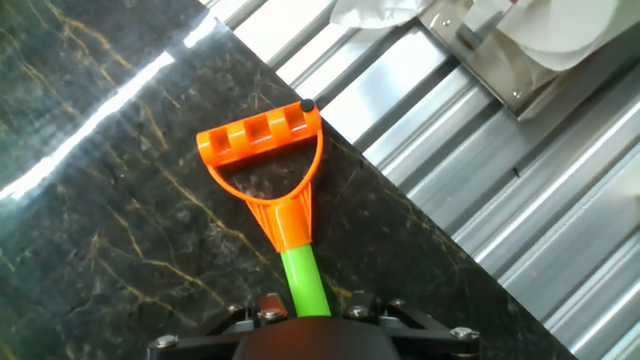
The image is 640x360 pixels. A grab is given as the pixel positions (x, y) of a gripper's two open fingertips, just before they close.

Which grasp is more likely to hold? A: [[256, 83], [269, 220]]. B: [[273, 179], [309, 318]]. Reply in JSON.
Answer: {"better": "B", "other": "finger_hits_object"}

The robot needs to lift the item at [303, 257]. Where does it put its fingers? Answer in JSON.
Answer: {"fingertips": [[194, 138], [330, 162]]}

